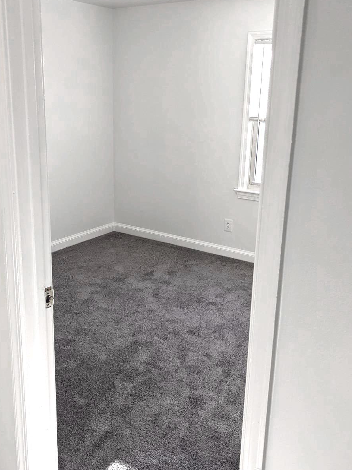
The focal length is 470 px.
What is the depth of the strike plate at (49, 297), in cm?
158.1
